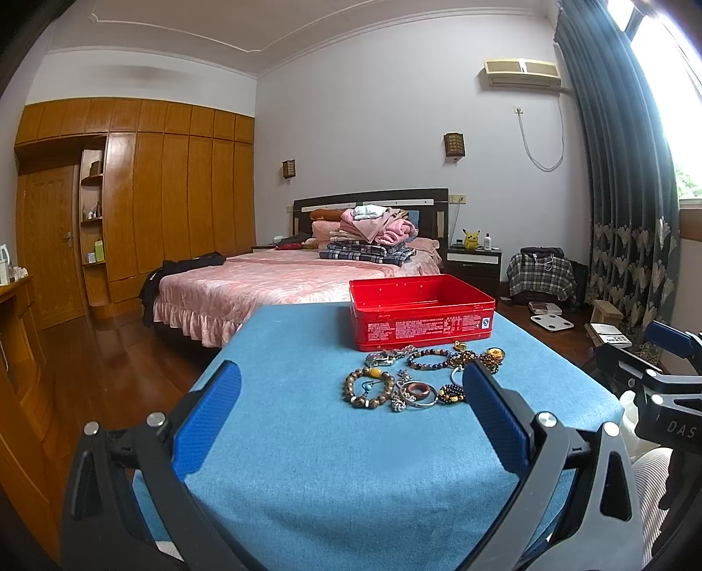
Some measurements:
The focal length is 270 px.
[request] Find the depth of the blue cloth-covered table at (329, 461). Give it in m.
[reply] 0.21m
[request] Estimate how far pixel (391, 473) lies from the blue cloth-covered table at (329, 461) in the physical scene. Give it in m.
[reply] 0.06m
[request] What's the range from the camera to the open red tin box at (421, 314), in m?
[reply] 0.41m
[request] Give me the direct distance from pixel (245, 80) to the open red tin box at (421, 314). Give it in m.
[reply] 4.66m
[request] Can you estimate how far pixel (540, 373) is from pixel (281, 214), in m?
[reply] 3.67m
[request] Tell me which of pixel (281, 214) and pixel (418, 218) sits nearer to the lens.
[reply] pixel (418, 218)
